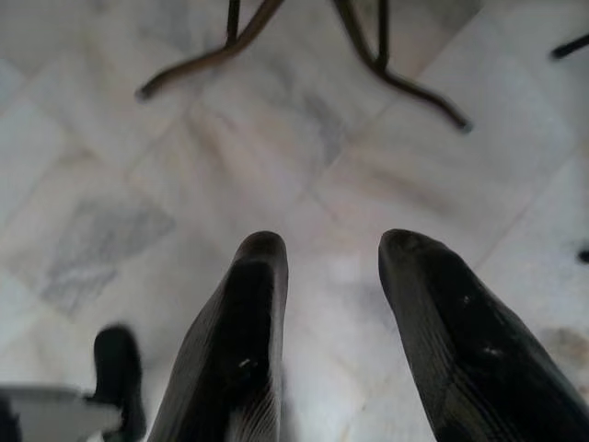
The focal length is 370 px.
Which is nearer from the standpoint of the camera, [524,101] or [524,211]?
[524,211]

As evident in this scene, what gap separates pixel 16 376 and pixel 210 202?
0.429 metres

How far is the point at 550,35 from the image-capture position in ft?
2.787

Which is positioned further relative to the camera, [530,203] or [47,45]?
[47,45]

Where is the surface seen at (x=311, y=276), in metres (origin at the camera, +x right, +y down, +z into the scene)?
(0.029, 0.105, 0.659)

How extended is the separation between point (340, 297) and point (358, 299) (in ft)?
0.107

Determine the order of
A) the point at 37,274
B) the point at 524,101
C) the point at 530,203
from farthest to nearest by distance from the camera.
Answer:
the point at 524,101
the point at 530,203
the point at 37,274

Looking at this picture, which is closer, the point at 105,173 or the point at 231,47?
the point at 231,47

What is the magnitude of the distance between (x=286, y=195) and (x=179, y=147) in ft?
0.731

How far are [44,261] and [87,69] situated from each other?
16.47 inches

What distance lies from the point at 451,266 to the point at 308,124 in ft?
2.183

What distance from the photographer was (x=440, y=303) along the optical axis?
0.064m

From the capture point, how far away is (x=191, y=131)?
0.705 meters

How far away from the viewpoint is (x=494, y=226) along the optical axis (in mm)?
692

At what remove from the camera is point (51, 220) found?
0.665 meters

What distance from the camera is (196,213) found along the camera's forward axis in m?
0.672

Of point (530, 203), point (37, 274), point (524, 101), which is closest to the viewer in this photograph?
point (37, 274)

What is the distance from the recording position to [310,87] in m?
0.728

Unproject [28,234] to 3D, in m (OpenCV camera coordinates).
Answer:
(-0.476, 0.030, 0.659)

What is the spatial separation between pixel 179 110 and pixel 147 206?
197mm

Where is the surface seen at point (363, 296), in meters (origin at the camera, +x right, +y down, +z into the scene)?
(0.120, 0.139, 0.656)

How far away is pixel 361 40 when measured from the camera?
508 mm

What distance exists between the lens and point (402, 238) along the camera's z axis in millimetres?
91
